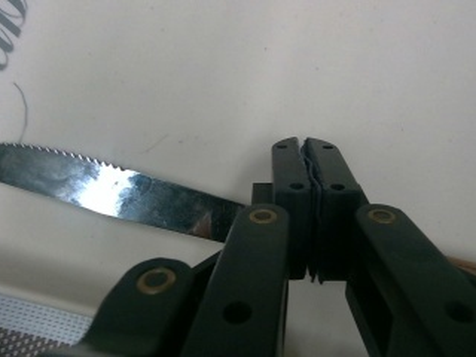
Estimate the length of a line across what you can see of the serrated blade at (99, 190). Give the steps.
Physical size ≈ 1.5 cm
Opposite edges: (94, 210), (107, 164)
Size in pixels = √((107 − 94)² + (210 − 164)²) = 48 px
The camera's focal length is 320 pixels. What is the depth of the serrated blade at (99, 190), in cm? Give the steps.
Distance = focal length × physical size ÷ size in pixels = 320 × 1.5 ÷ 48 = 10.0 cm
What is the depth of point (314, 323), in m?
0.111
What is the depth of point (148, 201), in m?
0.105
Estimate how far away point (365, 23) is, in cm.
11.6
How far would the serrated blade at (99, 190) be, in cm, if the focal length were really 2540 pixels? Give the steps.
Distance = focal length × physical size ÷ size in pixels = 2540 × 1.5 ÷ 48 = 79.4 cm
